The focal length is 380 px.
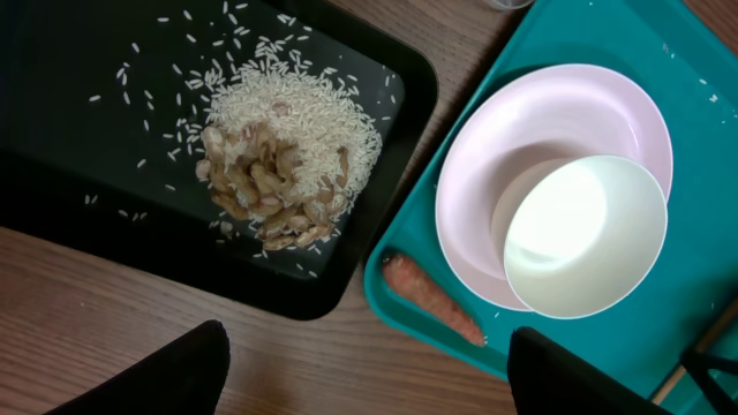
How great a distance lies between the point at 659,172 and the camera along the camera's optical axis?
0.282 metres

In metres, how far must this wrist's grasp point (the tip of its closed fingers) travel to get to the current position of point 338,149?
0.172

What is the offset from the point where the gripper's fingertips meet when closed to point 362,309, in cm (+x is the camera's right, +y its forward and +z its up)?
(-0.5, 20.6, -4.7)

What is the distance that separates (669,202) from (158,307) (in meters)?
0.417

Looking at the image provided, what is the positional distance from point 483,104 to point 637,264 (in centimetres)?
16.2

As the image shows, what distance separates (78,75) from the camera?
0.734 ft

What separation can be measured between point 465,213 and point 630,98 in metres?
0.141

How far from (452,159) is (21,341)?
0.336m

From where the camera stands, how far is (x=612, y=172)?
26.1 cm

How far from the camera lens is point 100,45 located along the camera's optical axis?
220 millimetres

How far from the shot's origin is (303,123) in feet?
0.792

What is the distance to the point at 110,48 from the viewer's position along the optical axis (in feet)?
0.727

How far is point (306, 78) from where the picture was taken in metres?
0.240

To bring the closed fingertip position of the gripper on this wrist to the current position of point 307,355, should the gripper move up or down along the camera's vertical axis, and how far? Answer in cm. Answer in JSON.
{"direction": "down", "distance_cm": 8.7}

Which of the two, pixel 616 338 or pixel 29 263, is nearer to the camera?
pixel 29 263

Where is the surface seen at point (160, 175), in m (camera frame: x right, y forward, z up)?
(-0.138, 0.247, 0.022)

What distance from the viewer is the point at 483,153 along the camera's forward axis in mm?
267

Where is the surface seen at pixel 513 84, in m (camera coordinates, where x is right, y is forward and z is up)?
(0.095, 0.247, 0.082)

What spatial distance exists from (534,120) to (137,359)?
347 millimetres

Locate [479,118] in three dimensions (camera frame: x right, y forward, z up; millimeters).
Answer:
(74, 252, 61)

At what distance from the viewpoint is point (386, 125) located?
25.8 centimetres

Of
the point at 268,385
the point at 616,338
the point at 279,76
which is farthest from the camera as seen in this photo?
the point at 616,338

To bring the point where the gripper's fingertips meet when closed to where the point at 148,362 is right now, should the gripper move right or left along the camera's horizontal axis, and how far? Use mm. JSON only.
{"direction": "left", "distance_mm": 40}

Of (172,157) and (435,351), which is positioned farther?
(435,351)

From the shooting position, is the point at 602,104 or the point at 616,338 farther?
the point at 616,338

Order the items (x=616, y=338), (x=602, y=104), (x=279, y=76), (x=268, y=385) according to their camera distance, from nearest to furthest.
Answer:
(x=279, y=76)
(x=602, y=104)
(x=268, y=385)
(x=616, y=338)

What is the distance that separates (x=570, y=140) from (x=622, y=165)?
0.138 ft
